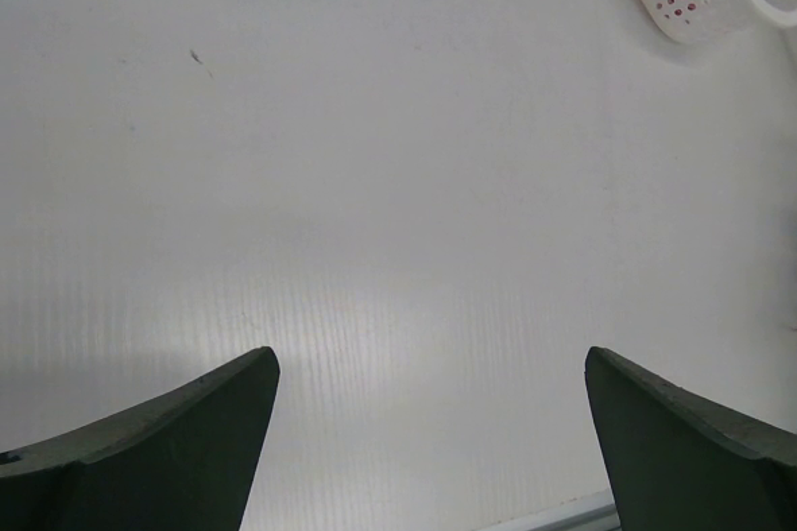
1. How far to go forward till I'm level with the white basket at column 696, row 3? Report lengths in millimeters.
353 millimeters
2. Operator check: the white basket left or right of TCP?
right
